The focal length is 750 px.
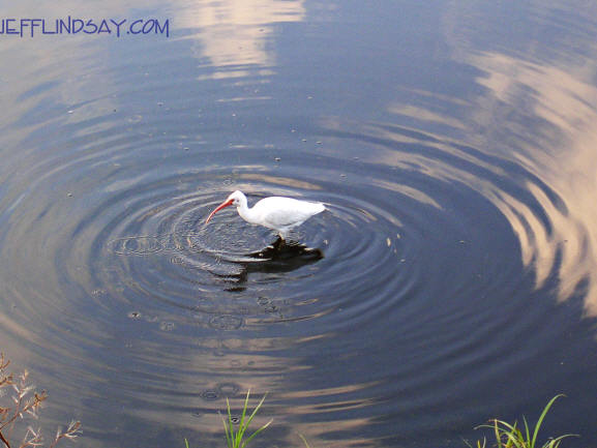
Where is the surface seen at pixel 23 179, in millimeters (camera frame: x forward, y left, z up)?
(8683, 3196, 517)

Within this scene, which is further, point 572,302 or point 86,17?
point 86,17

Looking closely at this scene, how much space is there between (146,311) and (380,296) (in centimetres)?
210

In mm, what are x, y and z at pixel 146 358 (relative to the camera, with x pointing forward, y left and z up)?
(6160, 1252, -1107)

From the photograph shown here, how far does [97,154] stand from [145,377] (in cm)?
402

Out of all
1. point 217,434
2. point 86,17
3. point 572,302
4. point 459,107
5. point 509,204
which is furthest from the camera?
point 86,17

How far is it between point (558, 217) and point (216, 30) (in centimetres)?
709

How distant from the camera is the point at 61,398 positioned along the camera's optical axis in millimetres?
5793

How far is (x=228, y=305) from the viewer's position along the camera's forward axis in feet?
22.1

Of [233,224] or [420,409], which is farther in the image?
[233,224]

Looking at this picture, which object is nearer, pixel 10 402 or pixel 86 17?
pixel 10 402

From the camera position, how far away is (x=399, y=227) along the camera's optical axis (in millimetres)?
7667

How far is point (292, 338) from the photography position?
6.32m

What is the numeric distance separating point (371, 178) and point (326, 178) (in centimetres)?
52

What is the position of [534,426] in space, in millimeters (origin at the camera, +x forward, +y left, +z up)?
(5409, -1699, -1461)

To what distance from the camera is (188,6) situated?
13652 mm

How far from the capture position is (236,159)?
29.3 feet

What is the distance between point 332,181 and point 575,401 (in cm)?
379

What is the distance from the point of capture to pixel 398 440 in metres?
5.32

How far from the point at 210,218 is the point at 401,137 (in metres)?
2.74

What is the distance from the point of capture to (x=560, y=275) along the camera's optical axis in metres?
6.89

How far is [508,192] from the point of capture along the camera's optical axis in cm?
812

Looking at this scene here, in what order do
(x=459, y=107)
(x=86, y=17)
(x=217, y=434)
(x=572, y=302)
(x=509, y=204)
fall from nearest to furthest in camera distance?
(x=217, y=434) → (x=572, y=302) → (x=509, y=204) → (x=459, y=107) → (x=86, y=17)
